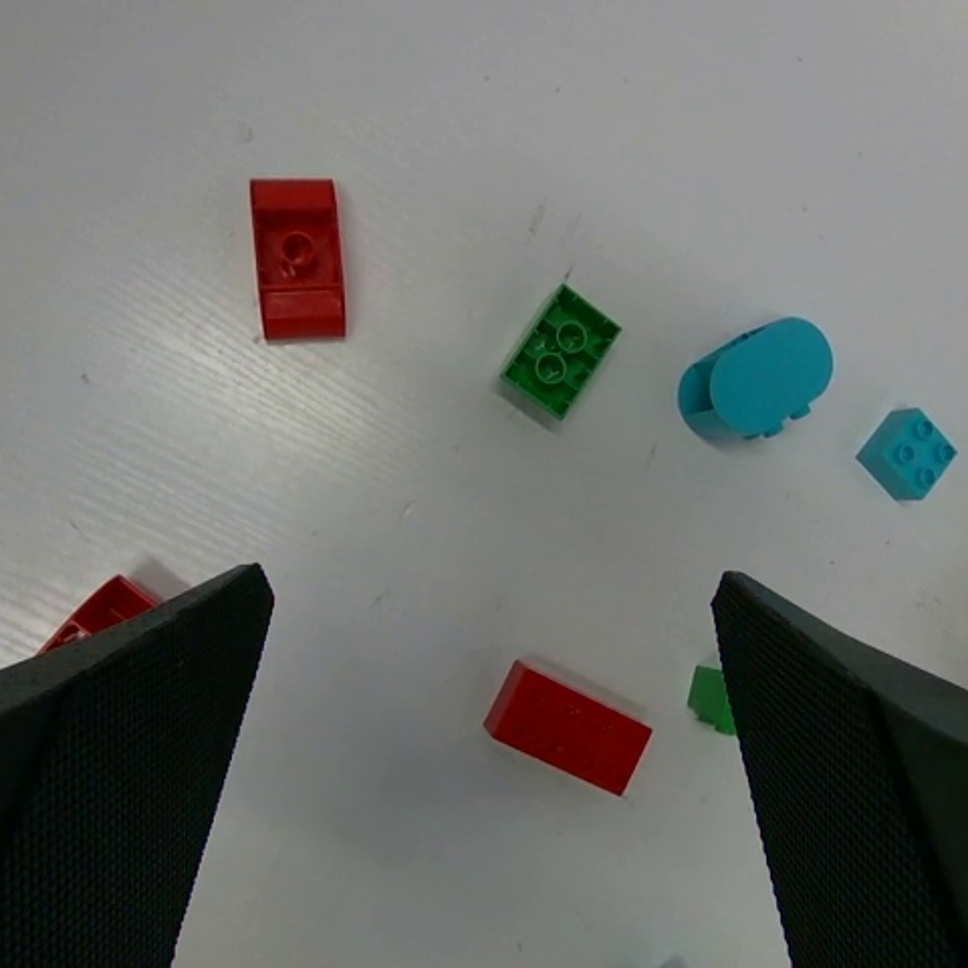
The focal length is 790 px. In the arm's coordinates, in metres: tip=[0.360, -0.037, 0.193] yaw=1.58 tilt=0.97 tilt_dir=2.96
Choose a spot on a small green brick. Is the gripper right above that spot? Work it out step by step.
Small green brick: pixel (569, 341)
Spot straight below the gripper: (393, 557)
Offset right in the image ~ 0.069 m
Offset up in the image ~ 0.090 m
Image right, in the arm's axes = (cos(yaw), sin(yaw)) = (cos(1.58), sin(1.58)) = (-0.009, 1.000)
Image up, in the arm's axes = (-sin(yaw), cos(yaw)) = (-1.000, -0.009)
Move = offset right * image right + offset up * image up = 0.069 * (-0.009, 1.000) + 0.090 * (-1.000, -0.009) = (-0.091, 0.068) m
Target = tip + move = (0.360, -0.037) + (-0.091, 0.068) = (0.269, 0.031) m
Distance to move = sqrt((-0.091)**2 + 0.068**2) = 0.114 m
Lined up (within 0.02 m)? 0.114 >= 0.02, so no
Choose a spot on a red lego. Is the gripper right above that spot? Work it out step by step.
Red lego: pixel (543, 716)
Spot straight below the gripper: (393, 557)
Offset right in the image ~ 0.060 m
Offset up in the image ~ -0.065 m
Image right, in the arm's axes = (cos(yaw), sin(yaw)) = (cos(1.58), sin(1.58)) = (-0.009, 1.000)
Image up, in the arm's axes = (-sin(yaw), cos(yaw)) = (-1.000, -0.009)
Move = offset right * image right + offset up * image up = 0.060 * (-0.009, 1.000) + (-0.065) * (-1.000, -0.009) = (0.064, 0.061) m
Target = tip + move = (0.360, -0.037) + (0.064, 0.061) = (0.424, 0.024) m
Distance to move = sqrt(0.064**2 + 0.061**2) = 0.088 m
Lined up (within 0.02 m)? 0.088 >= 0.02, so no
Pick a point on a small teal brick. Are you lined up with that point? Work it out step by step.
Small teal brick: pixel (906, 454)
Spot straight below the gripper: (393, 557)
Offset right in the image ~ 0.232 m
Offset up in the image ~ 0.049 m
Image right, in the arm's axes = (cos(yaw), sin(yaw)) = (cos(1.58), sin(1.58)) = (-0.009, 1.000)
Image up, in the arm's axes = (-sin(yaw), cos(yaw)) = (-1.000, -0.009)
Move = offset right * image right + offset up * image up = 0.232 * (-0.009, 1.000) + 0.049 * (-1.000, -0.009) = (-0.051, 0.232) m
Target = tip + move = (0.360, -0.037) + (-0.051, 0.232) = (0.309, 0.195) m
Distance to move = sqrt((-0.051)**2 + 0.232**2) = 0.238 m
Lined up (within 0.02 m)? 0.238 >= 0.02, so no
